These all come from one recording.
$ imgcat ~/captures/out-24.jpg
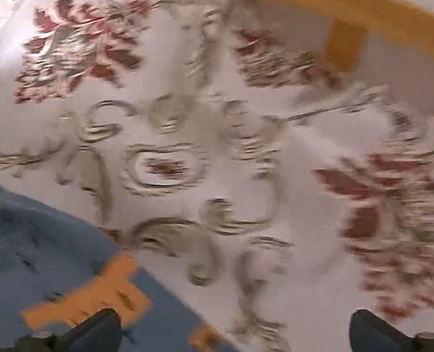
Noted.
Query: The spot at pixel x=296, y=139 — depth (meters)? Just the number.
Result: 0.294
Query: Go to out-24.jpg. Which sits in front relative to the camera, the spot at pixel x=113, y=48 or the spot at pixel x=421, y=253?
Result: spot at pixel x=421, y=253
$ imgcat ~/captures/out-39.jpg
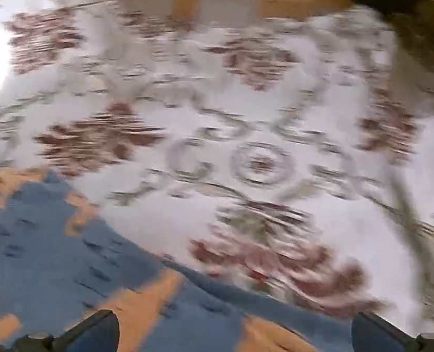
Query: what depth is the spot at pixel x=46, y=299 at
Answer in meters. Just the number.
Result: 0.228
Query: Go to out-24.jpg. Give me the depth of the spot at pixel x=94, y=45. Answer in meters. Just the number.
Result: 0.395
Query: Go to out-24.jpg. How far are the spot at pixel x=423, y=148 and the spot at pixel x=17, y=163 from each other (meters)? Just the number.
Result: 0.392
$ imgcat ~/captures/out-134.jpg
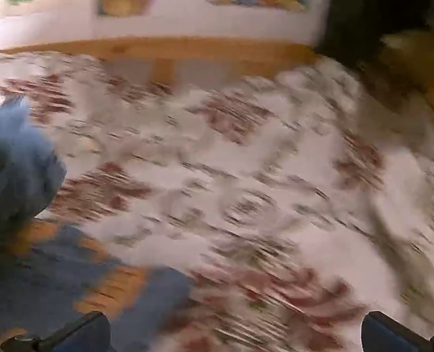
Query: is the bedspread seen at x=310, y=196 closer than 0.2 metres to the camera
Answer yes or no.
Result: No.
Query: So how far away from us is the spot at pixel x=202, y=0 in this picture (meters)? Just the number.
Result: 0.901
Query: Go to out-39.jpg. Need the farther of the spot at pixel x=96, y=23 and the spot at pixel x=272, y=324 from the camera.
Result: spot at pixel x=96, y=23
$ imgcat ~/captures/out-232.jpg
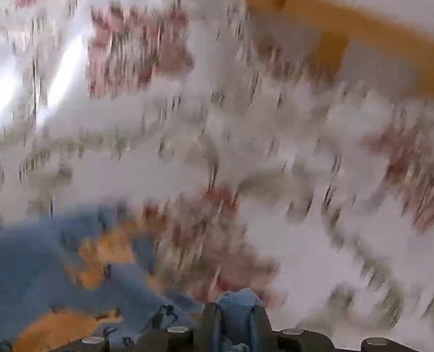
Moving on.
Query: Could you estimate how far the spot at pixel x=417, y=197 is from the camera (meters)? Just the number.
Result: 0.357
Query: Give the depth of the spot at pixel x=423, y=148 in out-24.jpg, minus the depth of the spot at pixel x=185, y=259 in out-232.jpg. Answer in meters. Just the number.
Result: 0.074
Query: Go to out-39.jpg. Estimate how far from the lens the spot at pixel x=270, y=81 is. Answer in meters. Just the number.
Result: 0.553
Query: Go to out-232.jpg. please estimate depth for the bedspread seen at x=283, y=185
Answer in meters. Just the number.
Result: 0.366
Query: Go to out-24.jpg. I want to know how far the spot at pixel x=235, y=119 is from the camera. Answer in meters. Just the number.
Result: 0.322
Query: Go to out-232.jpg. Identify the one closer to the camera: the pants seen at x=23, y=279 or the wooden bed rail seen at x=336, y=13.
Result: pants
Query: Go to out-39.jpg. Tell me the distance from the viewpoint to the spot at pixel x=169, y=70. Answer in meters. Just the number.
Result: 0.576
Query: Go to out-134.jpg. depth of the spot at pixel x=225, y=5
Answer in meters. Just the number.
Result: 0.904
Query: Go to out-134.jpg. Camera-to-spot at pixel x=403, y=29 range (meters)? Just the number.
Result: 0.595
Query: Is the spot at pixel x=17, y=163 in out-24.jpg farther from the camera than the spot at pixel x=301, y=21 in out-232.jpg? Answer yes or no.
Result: No.
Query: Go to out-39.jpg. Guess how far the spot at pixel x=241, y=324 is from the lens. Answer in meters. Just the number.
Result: 0.215
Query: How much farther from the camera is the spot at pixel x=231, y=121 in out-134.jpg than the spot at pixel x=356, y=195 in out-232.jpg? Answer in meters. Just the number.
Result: 0.265
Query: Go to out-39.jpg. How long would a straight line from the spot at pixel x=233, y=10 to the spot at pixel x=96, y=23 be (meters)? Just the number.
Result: 0.304
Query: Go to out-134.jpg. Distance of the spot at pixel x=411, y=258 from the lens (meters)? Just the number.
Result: 0.294
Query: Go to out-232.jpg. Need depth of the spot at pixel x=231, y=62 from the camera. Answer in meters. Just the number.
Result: 0.489
